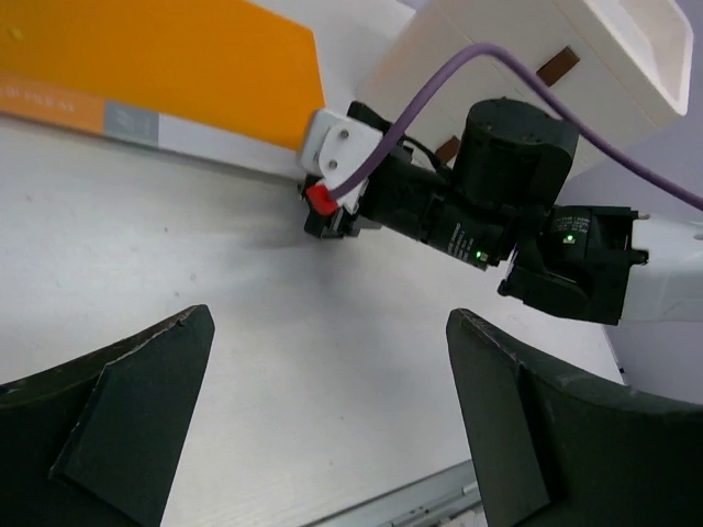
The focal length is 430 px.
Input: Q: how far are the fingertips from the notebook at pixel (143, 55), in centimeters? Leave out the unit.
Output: 33.8
